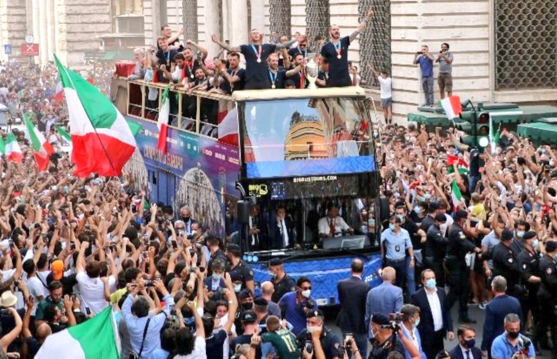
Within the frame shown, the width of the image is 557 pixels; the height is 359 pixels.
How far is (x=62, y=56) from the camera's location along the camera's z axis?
79.9 m

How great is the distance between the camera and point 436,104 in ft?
114

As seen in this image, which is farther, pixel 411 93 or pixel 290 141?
pixel 411 93

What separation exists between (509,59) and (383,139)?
664 centimetres

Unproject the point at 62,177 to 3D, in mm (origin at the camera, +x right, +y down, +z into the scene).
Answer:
(-3787, -43, 27531)

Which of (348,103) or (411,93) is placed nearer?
(348,103)

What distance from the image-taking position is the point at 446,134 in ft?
101

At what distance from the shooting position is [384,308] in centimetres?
1517

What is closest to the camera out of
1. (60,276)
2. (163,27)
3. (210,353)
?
(210,353)

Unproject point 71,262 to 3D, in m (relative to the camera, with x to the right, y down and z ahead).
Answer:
(-2.29, 0.91, 17.40)

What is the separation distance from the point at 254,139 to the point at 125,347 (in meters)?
5.64

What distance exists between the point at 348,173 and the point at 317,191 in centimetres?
45

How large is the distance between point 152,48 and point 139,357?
13.8m

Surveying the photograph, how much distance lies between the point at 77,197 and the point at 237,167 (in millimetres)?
4621

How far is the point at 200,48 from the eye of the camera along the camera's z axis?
21.6m

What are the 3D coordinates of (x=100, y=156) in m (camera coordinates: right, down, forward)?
(-2.56, -0.33, 22.68)

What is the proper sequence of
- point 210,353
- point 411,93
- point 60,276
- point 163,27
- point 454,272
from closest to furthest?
point 210,353
point 60,276
point 454,272
point 163,27
point 411,93

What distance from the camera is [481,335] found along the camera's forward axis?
18549 millimetres

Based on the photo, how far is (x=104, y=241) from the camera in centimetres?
1785

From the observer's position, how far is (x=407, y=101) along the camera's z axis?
3621cm

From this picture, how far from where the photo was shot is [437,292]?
50.2ft

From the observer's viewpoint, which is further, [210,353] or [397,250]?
[397,250]

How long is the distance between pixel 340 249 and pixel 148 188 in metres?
6.99
